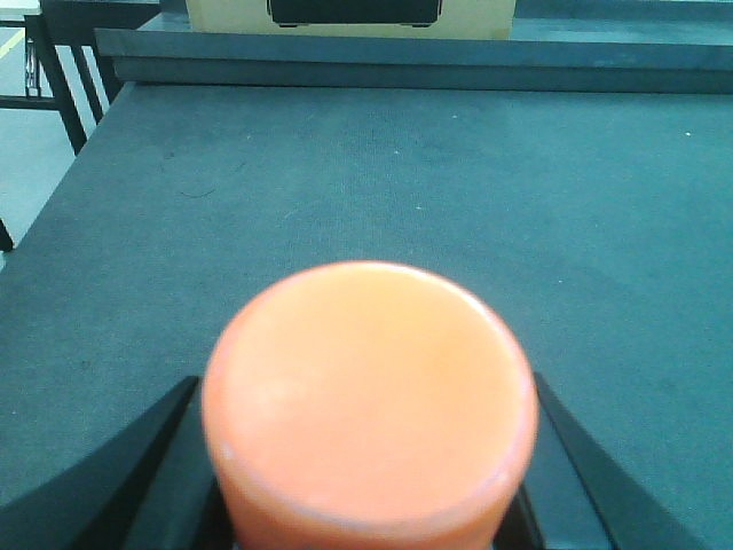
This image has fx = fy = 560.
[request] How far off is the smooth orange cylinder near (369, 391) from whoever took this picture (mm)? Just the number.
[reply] 79
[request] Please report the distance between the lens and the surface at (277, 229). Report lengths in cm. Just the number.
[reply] 61.0
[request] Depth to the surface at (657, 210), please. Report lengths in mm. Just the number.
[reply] 643
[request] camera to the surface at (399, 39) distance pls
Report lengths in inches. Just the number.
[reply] 30.9
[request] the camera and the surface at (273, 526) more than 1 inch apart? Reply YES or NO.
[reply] YES
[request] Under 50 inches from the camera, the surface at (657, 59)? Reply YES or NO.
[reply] YES
